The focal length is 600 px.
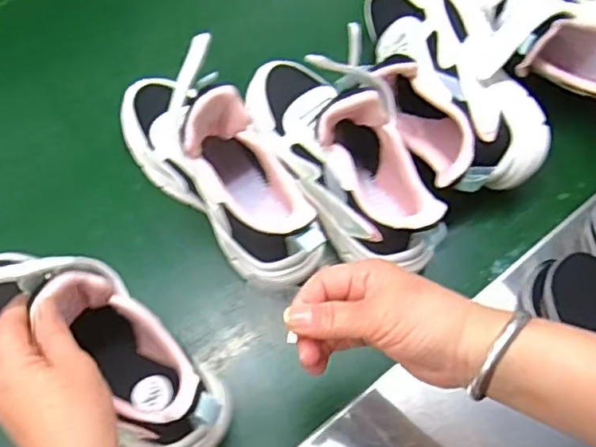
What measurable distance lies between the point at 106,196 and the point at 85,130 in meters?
0.077

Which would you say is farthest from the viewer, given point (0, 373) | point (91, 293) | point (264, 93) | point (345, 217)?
point (264, 93)

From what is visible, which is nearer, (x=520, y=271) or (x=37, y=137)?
(x=520, y=271)

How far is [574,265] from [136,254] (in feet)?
1.185

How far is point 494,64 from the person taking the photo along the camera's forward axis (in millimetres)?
519

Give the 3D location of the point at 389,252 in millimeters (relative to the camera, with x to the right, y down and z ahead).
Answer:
(74, 24, 495)

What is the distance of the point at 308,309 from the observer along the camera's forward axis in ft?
1.127

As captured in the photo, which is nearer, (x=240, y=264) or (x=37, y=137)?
(x=240, y=264)

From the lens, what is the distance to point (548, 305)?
0.462 m

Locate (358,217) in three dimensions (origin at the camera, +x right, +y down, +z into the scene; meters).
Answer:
(0.047, -0.005, 0.478)

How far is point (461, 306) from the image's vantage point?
1.066 feet

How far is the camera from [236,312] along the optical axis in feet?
1.718

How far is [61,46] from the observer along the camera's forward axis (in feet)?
2.000

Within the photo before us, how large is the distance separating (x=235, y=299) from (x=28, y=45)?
34.4 centimetres

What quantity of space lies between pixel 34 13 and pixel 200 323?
0.375 metres

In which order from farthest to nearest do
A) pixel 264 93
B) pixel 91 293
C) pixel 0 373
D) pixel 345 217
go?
pixel 264 93, pixel 345 217, pixel 91 293, pixel 0 373

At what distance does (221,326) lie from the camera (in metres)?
0.517

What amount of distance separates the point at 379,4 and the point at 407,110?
117 millimetres

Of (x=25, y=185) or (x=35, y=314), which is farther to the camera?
(x=25, y=185)

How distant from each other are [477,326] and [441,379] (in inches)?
1.47

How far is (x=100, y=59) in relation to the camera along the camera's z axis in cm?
61.4

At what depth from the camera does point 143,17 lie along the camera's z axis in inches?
24.96

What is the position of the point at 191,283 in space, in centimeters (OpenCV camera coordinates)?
(-9.5, 5.3, 53.1)
